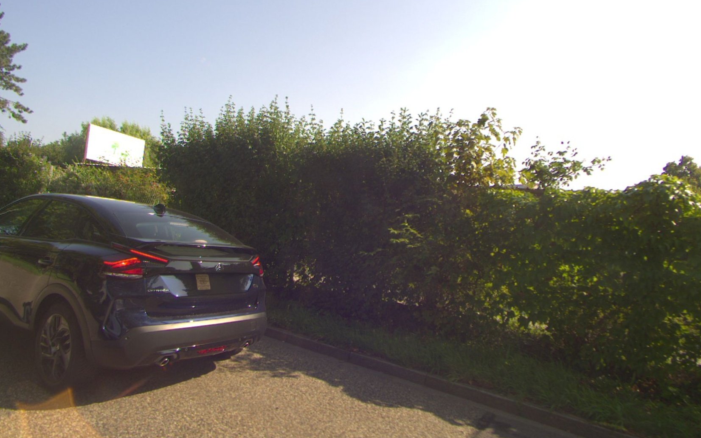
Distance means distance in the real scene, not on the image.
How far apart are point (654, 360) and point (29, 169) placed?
16322 millimetres

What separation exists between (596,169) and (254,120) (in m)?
6.22

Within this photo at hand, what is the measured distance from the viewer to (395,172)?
5.97 meters

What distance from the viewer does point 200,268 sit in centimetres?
325

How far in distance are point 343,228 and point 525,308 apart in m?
2.91

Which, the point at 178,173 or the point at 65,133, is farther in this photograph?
the point at 65,133

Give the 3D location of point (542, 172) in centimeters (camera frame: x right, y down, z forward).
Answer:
(233, -54, 501)

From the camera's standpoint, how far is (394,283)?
5.92m

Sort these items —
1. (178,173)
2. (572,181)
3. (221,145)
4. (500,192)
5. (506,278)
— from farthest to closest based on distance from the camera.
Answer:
(178,173) > (221,145) > (500,192) > (506,278) > (572,181)

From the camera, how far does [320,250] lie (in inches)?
269

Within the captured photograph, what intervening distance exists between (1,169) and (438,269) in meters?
14.9

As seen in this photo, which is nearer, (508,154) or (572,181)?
(572,181)

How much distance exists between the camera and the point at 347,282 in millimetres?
6180

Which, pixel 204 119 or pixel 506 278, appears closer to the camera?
pixel 506 278

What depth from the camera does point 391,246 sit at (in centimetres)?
584

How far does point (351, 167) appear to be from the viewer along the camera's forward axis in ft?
20.8

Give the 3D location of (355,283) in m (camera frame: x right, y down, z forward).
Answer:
(0.07, 0.93, 6.22)

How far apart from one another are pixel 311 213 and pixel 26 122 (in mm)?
48243

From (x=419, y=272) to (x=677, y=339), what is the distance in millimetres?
2999

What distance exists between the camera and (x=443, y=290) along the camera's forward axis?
18.5 feet

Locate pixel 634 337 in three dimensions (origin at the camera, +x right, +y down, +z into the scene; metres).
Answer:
(3.12, 1.24, 4.42)

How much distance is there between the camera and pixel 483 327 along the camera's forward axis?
18.0ft

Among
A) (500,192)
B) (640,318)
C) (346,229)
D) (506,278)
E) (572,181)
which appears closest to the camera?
(640,318)
